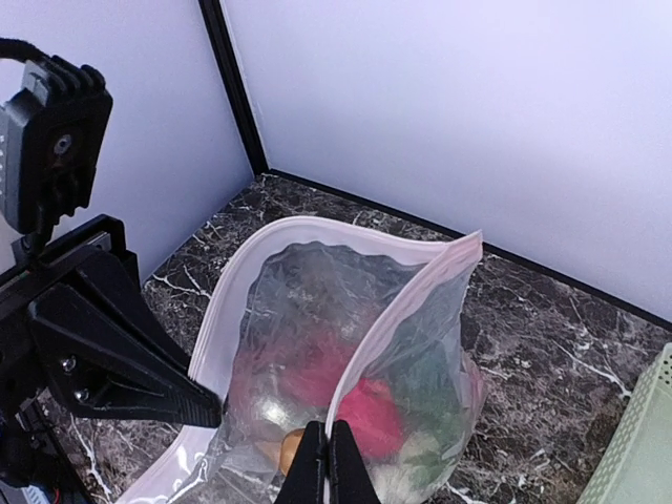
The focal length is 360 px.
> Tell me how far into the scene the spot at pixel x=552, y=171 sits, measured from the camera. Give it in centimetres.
43.8
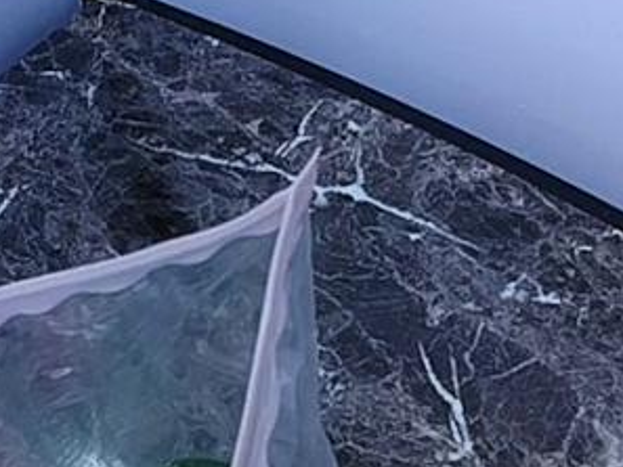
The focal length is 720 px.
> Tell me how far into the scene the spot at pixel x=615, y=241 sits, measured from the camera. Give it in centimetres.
50.6
